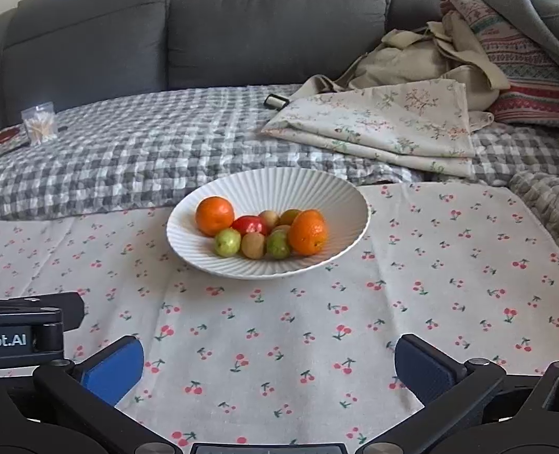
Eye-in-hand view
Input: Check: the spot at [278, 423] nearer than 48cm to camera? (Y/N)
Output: Y
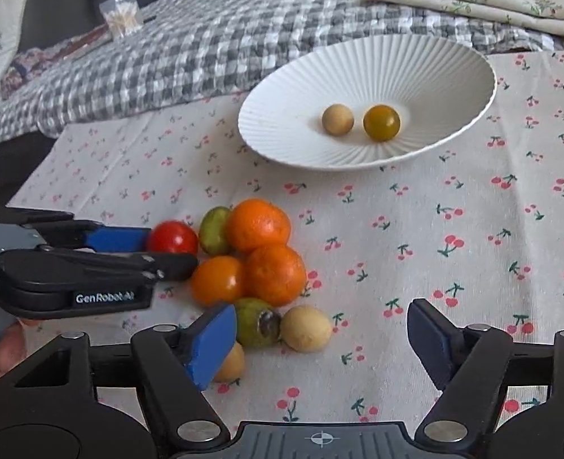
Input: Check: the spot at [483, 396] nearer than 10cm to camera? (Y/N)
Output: Y
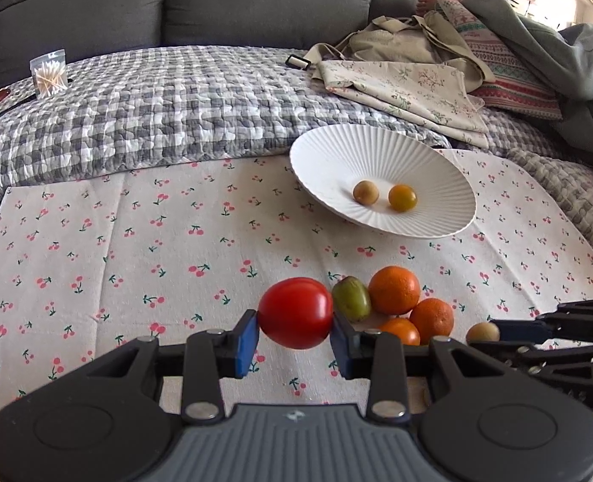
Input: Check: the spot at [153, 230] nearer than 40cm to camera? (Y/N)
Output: Y
